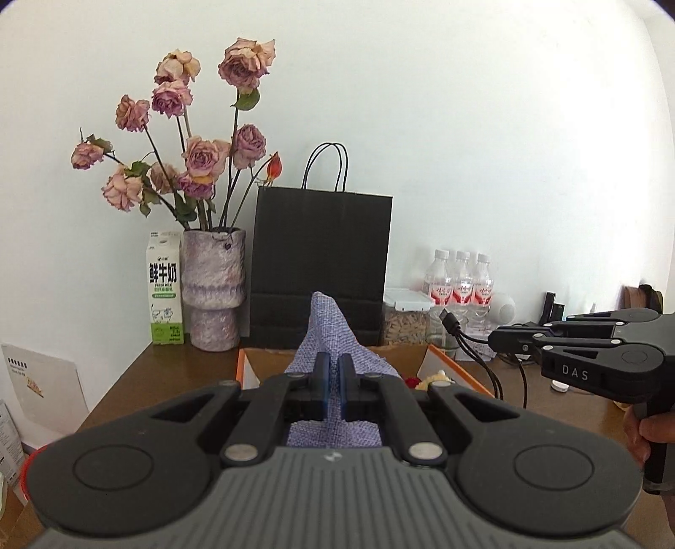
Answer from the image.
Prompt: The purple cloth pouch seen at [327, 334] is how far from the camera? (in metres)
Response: about 0.167 m

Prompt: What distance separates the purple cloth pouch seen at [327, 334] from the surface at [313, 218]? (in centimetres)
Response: about 43.4 cm

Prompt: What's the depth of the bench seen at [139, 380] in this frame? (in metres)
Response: about 0.449 m

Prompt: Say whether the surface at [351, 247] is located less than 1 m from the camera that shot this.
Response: yes

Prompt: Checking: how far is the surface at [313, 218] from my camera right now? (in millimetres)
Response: about 574 mm

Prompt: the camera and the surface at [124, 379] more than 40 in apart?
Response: no

